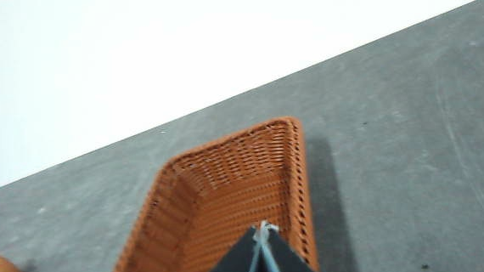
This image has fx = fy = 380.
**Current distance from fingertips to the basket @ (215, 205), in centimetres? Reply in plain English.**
The distance from the fingertips to the basket @ (215, 205) is 35.1 centimetres.

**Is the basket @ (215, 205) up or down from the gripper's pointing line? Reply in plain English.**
To aim directly at the basket @ (215, 205), the end effector must shift, in its own frame, down.

